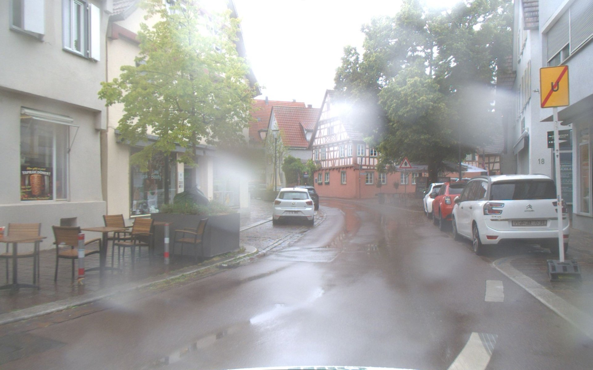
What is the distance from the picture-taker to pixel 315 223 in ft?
66.8

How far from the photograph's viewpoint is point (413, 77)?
84.7 ft

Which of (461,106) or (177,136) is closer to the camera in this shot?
(177,136)

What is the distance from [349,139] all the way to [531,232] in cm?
3991

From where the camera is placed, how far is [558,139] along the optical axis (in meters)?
16.2

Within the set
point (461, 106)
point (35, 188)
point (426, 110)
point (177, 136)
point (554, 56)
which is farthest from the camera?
point (461, 106)

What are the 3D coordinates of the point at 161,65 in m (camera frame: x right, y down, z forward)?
(-3.25, -2.58, 11.57)

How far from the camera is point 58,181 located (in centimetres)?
1230

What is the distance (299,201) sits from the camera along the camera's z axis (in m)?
20.0

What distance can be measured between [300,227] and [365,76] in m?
13.9

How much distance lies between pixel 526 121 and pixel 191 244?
55.8 ft

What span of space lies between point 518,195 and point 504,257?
1.22 metres

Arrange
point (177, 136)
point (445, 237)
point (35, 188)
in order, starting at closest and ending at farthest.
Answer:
1. point (177, 136)
2. point (35, 188)
3. point (445, 237)

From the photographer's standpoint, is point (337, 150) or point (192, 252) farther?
point (337, 150)

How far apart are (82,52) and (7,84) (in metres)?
2.81

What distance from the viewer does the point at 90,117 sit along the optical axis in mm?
13269

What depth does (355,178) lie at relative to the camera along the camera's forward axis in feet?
160

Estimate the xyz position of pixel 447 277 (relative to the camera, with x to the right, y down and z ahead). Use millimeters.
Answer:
(2387, 1485, 8172)

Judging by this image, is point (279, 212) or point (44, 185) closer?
point (44, 185)

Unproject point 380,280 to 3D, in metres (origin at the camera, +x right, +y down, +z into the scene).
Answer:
(1.28, 1.52, 8.08)

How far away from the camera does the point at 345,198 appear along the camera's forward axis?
152ft

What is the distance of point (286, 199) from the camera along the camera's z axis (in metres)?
20.0

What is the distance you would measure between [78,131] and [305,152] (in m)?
52.5
